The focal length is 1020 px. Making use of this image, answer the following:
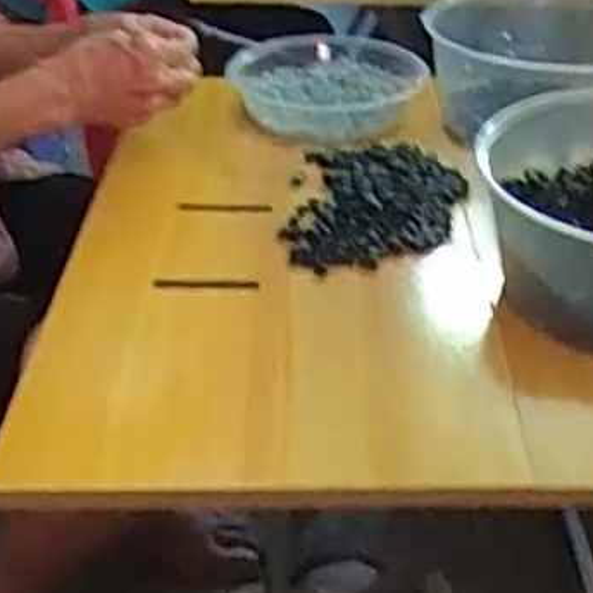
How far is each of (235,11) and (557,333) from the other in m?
0.70

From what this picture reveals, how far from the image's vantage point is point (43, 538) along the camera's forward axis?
1.21 m

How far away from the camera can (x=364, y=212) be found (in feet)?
2.66

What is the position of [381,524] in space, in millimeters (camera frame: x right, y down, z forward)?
(93, 246, 1123)

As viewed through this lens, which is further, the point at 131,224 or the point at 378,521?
the point at 378,521

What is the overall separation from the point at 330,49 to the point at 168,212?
33.0 cm

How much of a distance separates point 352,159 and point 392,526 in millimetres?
437

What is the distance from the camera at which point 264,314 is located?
73.9 cm

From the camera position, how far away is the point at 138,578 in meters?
1.20

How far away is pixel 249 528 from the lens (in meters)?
1.17

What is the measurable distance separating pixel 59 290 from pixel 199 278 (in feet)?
0.37

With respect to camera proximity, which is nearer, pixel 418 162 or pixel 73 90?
pixel 73 90

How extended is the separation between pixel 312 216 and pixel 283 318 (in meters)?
0.11

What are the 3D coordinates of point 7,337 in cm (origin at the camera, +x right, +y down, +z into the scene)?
(-21.5, 3.0, 77.6)

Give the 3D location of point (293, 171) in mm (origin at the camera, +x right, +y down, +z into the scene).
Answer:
(-2, -110, 891)

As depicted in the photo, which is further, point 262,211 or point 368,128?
point 368,128

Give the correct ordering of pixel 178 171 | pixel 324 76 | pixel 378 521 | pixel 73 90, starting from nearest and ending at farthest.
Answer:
pixel 73 90
pixel 178 171
pixel 324 76
pixel 378 521

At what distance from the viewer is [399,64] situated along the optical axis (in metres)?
1.04

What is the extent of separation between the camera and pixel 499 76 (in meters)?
1.04

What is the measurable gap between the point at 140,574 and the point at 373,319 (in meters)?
0.59

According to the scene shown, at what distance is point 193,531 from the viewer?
117.9cm

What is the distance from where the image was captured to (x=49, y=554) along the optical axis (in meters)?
1.22

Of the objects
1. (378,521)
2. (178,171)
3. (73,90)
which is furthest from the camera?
(378,521)
